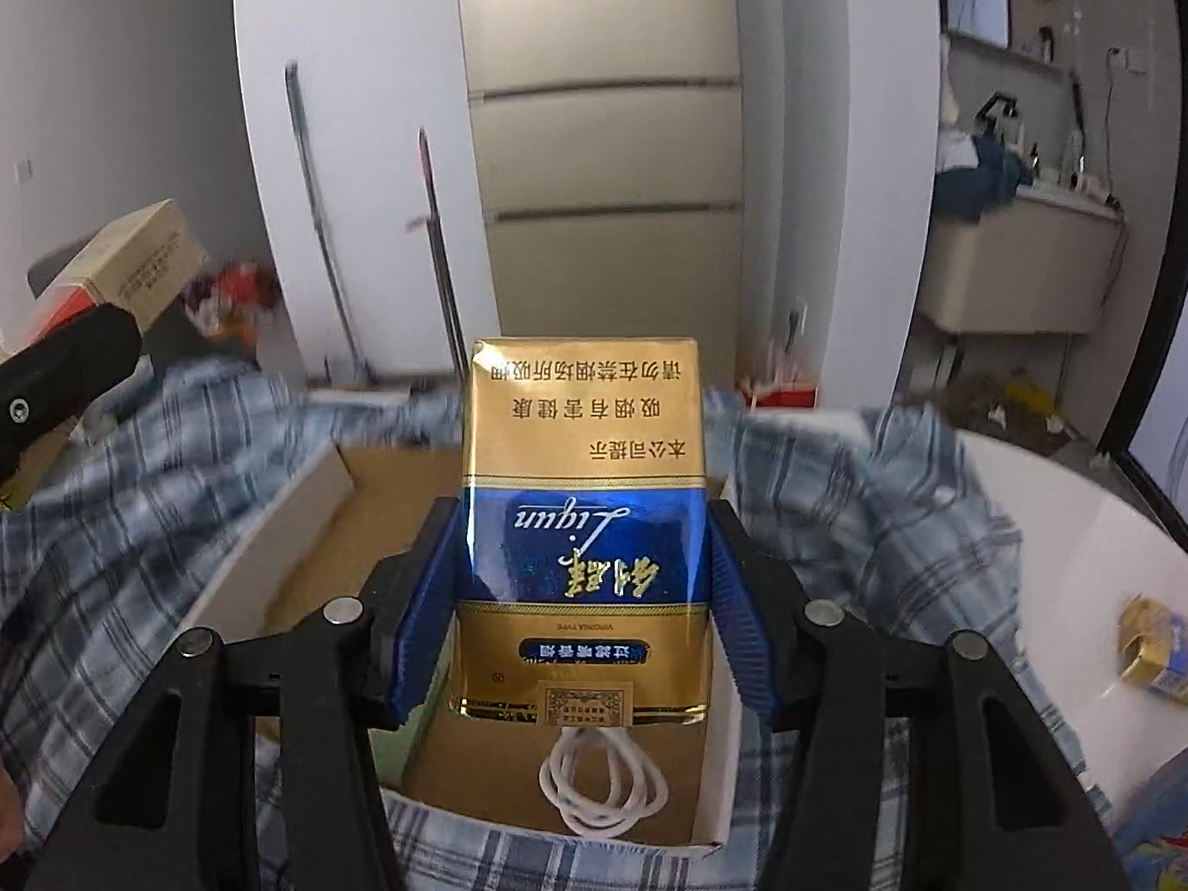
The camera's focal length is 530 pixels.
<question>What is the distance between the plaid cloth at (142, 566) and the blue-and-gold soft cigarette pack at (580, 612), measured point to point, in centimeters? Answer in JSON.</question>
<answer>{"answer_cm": 31.5}</answer>
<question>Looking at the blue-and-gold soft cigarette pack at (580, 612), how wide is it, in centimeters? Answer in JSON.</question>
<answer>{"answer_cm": 5.0}</answer>
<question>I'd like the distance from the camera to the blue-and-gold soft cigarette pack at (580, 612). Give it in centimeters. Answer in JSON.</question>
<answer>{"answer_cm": 10.0}</answer>
